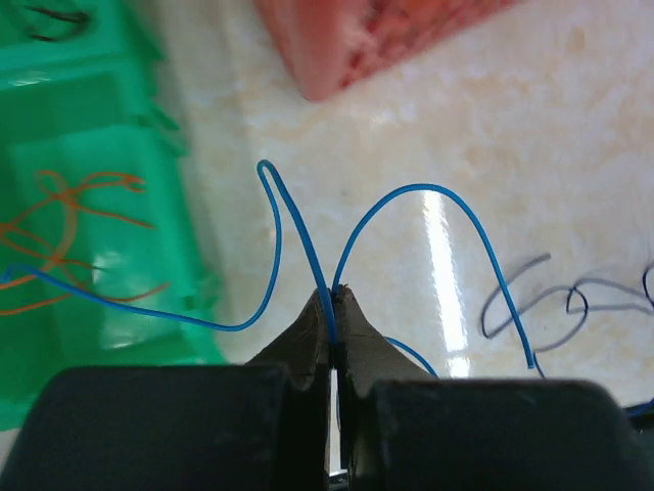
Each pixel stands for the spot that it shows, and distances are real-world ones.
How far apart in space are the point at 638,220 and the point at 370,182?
20.5 centimetres

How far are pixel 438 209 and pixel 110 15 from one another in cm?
21.7

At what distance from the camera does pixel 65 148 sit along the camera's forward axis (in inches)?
9.92

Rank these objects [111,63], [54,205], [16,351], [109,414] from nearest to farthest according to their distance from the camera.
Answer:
1. [109,414]
2. [111,63]
3. [16,351]
4. [54,205]

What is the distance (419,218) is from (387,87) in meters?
0.092

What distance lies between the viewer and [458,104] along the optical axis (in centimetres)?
27.6

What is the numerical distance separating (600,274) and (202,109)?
30.7 cm

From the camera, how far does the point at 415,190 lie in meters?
0.277

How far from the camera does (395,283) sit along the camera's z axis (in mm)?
280

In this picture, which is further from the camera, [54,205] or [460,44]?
[460,44]

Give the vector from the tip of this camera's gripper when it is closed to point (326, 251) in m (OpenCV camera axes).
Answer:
(-0.005, -0.016, 0.125)

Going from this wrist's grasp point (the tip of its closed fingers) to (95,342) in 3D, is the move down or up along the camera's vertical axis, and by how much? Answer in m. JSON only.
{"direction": "down", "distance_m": 0.044}

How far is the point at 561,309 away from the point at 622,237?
0.071 metres

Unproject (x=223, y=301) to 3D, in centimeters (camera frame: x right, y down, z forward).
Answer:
(-7.4, 3.7, 27.0)

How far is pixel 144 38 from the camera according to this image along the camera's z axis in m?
0.219

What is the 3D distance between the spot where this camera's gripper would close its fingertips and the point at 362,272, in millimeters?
130

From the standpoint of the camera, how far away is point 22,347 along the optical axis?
0.733 feet

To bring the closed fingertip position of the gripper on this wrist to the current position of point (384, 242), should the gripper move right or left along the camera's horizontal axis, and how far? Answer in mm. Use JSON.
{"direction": "right", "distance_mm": 35}

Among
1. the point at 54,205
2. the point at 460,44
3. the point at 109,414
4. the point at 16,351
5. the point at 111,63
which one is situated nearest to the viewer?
the point at 109,414

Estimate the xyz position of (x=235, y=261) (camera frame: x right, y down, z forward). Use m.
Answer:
(-0.065, 0.010, 0.269)

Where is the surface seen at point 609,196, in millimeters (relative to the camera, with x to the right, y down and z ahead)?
(205, -36, 291)

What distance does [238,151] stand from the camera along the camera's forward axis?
0.866 ft

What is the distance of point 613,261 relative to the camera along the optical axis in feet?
0.968

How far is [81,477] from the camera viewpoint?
0.029 meters
